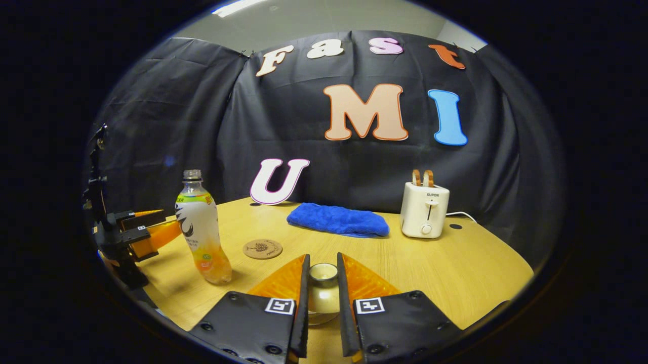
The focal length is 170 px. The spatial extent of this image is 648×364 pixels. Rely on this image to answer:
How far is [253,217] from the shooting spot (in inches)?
23.13

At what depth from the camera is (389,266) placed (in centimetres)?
28.9

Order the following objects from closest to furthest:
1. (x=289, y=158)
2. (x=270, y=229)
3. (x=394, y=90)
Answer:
(x=270, y=229)
(x=394, y=90)
(x=289, y=158)

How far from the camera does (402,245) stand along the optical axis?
1.258 ft

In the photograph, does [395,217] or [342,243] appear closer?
[342,243]

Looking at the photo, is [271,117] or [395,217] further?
[271,117]

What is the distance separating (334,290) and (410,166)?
0.680 meters

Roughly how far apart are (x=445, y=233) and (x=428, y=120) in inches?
21.44

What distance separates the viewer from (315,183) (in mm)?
847

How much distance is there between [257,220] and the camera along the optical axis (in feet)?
1.832

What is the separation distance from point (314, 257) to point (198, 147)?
1155 millimetres

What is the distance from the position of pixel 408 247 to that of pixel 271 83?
1.256m

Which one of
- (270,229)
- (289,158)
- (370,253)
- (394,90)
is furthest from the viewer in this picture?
(289,158)

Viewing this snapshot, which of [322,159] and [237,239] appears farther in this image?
[322,159]

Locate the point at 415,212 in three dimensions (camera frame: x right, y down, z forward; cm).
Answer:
(26.1, 8.4, 40.7)

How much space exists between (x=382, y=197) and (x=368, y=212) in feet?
0.667

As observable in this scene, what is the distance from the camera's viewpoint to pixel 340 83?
69.0cm

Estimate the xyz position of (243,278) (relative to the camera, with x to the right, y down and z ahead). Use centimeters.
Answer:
(-15.1, 19.0, 22.3)

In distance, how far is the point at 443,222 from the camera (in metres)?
0.376

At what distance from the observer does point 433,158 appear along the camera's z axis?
58.3 cm

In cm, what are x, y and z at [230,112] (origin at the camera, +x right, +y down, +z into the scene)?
(-75.7, -67.0, 99.8)

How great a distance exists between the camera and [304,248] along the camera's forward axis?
1.221ft

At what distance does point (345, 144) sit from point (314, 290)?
0.726 m
